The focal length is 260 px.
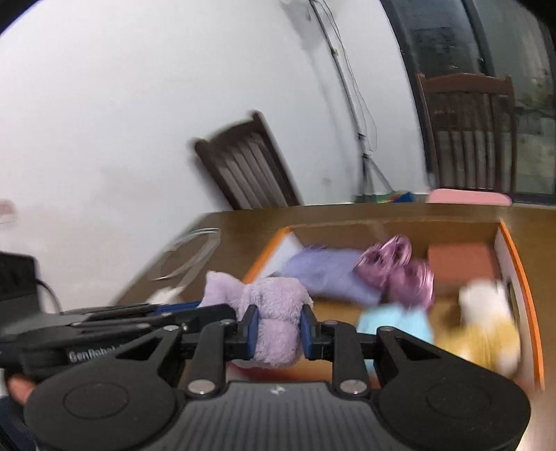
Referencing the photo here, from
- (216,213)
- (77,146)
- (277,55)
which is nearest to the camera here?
(77,146)

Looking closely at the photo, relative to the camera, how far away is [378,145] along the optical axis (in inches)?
61.73

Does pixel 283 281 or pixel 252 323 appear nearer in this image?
pixel 252 323

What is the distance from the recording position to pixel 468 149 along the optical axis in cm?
80.6

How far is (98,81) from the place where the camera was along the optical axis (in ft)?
1.507

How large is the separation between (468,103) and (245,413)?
3.760ft

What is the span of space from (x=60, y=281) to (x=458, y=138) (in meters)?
1.412

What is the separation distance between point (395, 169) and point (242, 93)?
1.209m

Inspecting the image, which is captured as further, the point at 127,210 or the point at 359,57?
the point at 359,57

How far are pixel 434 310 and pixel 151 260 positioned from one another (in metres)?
0.690

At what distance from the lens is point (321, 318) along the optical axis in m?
0.323

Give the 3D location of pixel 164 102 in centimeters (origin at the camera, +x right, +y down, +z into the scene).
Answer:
(-35.8, -46.3, 65.1)

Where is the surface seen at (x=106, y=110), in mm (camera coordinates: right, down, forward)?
(-467, -379, 506)

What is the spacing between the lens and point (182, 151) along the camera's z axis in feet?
2.414

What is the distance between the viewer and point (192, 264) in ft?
1.899

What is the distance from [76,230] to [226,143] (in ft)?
1.811

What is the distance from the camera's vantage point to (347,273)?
0.334 meters

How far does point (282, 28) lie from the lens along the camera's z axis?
44.07 inches

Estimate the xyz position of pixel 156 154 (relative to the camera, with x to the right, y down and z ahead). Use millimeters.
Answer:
(-361, -283, 660)

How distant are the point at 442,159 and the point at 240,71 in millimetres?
935

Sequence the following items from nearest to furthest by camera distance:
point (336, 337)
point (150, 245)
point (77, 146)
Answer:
point (336, 337) → point (77, 146) → point (150, 245)

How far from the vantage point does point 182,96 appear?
0.701m
